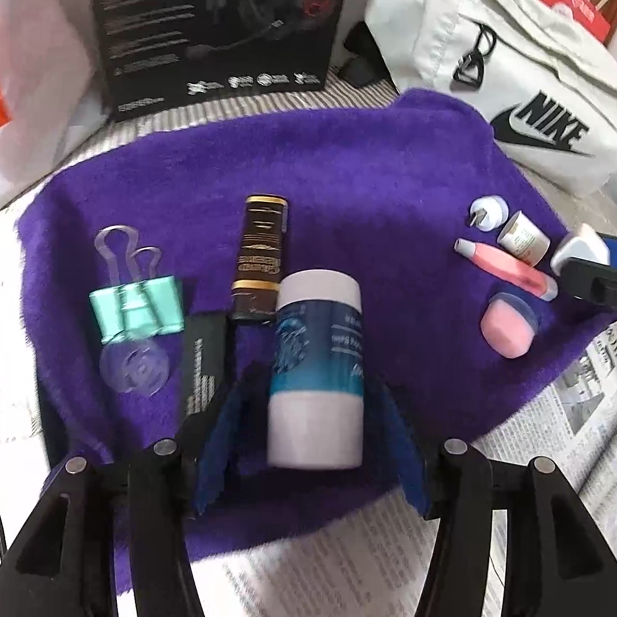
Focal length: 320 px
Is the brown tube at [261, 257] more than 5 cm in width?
no

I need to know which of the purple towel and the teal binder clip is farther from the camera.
purple towel

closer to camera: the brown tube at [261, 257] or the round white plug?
brown tube

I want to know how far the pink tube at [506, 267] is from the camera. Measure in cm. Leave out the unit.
17.5

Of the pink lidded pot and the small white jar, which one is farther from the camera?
small white jar

